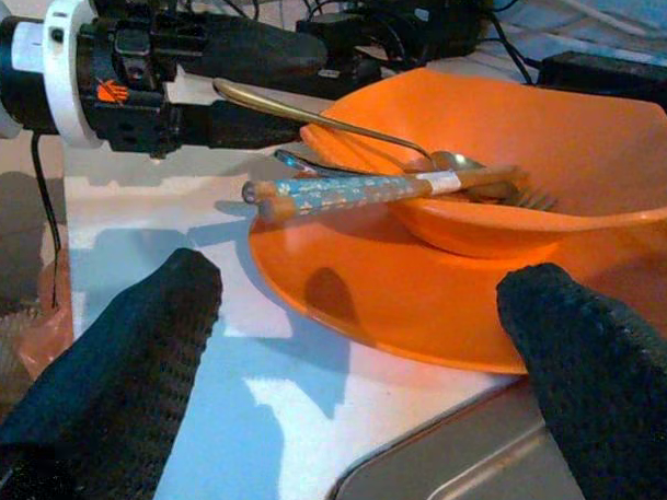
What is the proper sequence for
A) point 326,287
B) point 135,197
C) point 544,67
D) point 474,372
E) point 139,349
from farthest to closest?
point 544,67
point 135,197
point 326,287
point 474,372
point 139,349

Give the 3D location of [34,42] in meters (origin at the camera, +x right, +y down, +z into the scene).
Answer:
(-0.127, -0.088, 0.184)

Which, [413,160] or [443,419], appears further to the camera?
[413,160]

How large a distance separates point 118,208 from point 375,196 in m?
0.208

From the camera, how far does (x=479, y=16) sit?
56.2cm

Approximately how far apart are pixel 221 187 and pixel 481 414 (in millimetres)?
219

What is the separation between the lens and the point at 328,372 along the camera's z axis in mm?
181

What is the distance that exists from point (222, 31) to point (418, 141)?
0.451ft

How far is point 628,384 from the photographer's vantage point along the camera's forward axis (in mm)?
63

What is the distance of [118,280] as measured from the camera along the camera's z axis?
0.228 metres

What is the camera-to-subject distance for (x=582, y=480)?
0.073 meters

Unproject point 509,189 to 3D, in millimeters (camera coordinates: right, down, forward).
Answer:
(99, -34, 246)

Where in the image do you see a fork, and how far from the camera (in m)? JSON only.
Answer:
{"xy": [521, 193], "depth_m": 0.257}

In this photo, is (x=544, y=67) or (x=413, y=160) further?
(x=544, y=67)

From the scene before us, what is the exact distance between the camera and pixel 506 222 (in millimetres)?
160

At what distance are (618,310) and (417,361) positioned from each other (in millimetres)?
119

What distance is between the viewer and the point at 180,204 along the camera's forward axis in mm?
287

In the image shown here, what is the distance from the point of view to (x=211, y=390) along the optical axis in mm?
177
